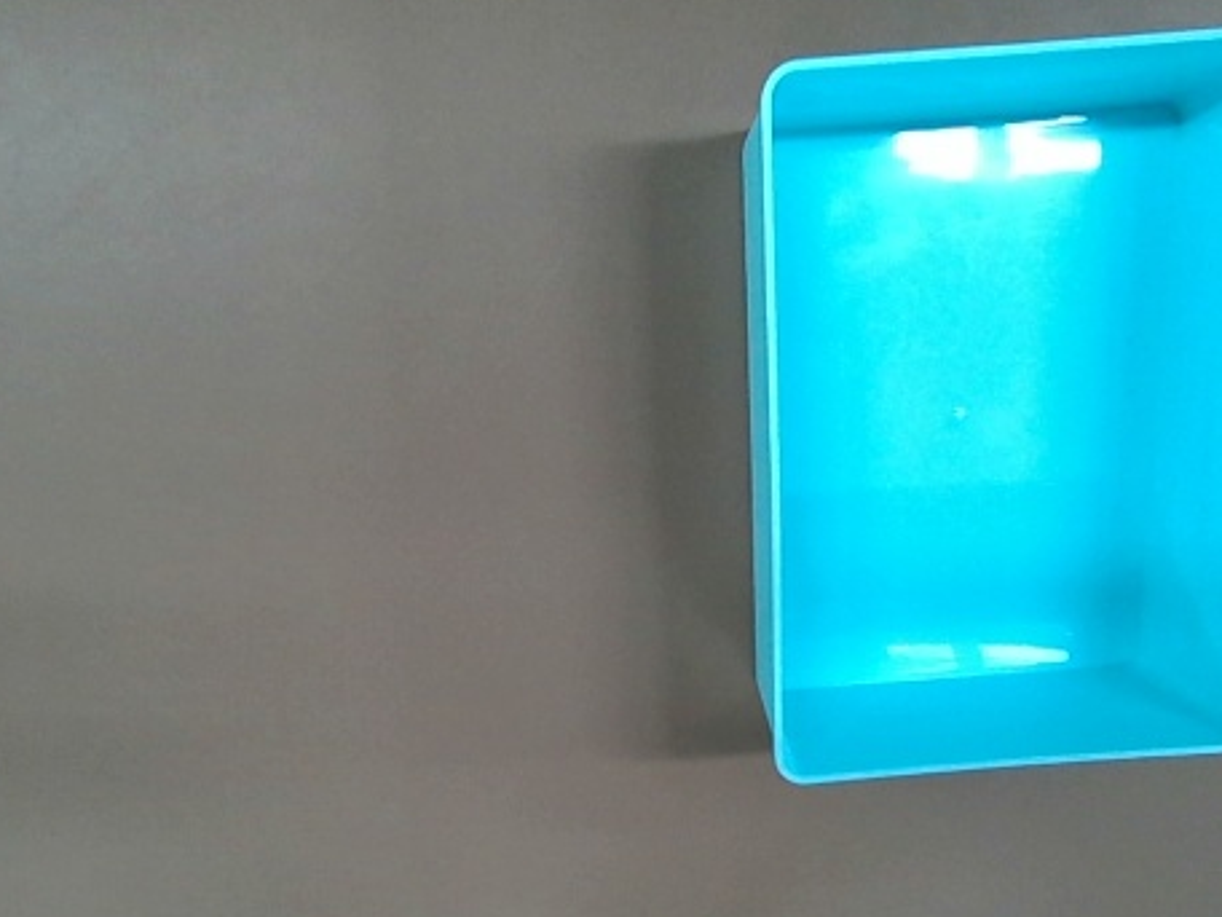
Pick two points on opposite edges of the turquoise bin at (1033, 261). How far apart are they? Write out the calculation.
Real size ≈ 32.5 cm
Edges: (1045, 44), (1063, 760)
Size in pixels = √((1063 − 1045)² + (760 − 44)²) = 716 px
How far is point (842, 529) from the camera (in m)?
0.574
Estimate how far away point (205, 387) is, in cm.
54.7
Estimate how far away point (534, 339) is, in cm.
54.3
